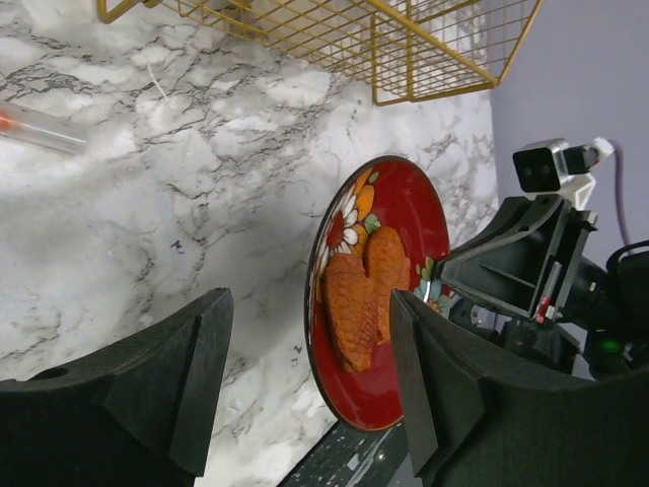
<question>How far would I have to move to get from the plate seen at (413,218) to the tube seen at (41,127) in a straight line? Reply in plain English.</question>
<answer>Taking depth into account, the plate seen at (413,218) and the tube seen at (41,127) are 211 millimeters apart.</answer>
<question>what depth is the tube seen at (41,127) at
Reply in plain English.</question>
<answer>The estimated depth of the tube seen at (41,127) from the camera is 182 millimeters.</answer>
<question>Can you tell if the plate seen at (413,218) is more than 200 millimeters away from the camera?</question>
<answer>Yes.</answer>
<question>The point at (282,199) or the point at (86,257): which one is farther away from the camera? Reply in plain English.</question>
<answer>Between the point at (86,257) and the point at (282,199), the one that lies farther from the camera is the point at (282,199).</answer>
